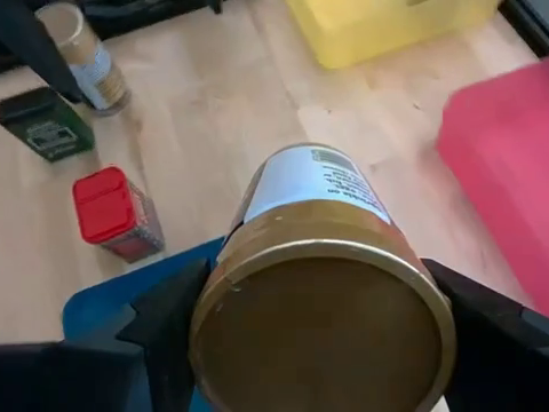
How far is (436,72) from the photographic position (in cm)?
44.8

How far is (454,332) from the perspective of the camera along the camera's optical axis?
79mm

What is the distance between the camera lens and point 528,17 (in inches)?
17.52

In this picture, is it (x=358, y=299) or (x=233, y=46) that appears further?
(x=233, y=46)

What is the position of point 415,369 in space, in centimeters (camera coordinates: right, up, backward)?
(3.2, -3.7, -8.3)

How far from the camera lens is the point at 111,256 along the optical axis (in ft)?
1.286

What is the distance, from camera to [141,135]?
44.5cm

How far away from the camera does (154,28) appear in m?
0.508

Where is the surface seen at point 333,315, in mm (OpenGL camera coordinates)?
(13, -23, -79)

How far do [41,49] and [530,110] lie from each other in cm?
47.1

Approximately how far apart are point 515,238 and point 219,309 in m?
0.344

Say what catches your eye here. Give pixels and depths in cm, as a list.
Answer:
- tan cylindrical jar (325,285): 7.7 cm

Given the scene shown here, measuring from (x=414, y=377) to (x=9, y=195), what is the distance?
19.05 inches

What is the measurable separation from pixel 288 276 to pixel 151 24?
53.5 centimetres

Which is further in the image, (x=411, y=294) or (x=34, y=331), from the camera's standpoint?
(x=34, y=331)

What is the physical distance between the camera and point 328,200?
0.094 meters

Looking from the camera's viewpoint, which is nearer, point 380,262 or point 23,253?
point 380,262

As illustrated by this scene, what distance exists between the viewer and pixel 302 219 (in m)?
0.084
